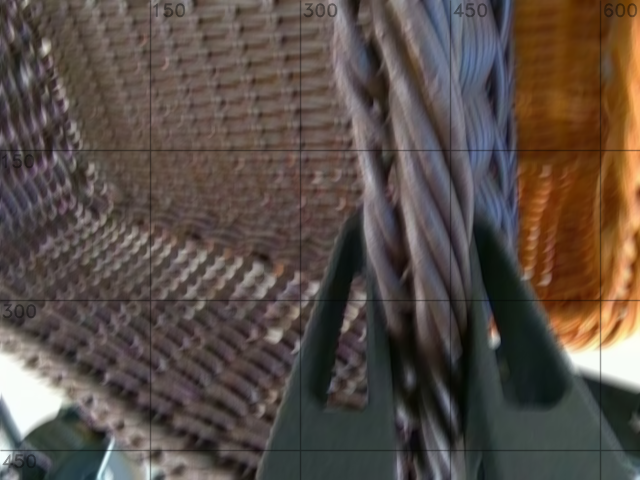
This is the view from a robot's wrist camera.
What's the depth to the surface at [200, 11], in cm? Approx. 28.6 centimeters
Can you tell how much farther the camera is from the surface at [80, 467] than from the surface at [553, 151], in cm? Approx. 25.2 centimeters
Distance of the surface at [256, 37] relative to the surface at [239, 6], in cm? Approx. 1.5 centimeters
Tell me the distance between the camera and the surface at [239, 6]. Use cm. Approx. 27.5 centimeters
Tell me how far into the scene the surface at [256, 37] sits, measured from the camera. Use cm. Approx. 27.8 centimeters
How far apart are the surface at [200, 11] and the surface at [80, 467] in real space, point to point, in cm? Approx. 38.0 centimeters
